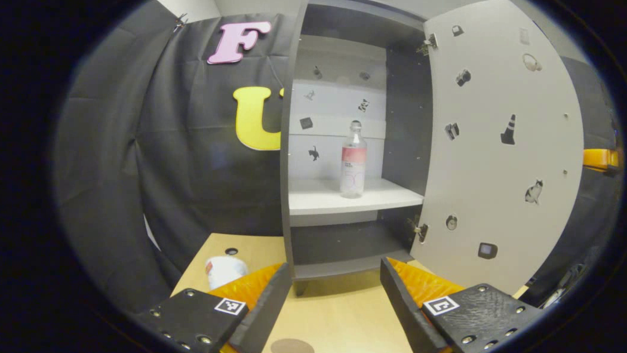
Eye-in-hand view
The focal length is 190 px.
Looking at this photo, what's the depth of point column 331, row 310 (meters)? No need to be exact.
=> 0.42 m
Looking at this photo, what's the depth of point column 400, row 70 (meters)? No need to be exact.
=> 0.51 m
Looking at this photo, what's the depth of point column 419, row 135 (meters)? No need to be exact.
=> 0.46 m
Looking at this photo, what's the depth of point column 245, row 250 (meters)? No need to be exact.
=> 0.72 m
Looking at this photo, what's the depth of point column 332, row 229 (meters)? No need to be exact.
=> 0.68 m
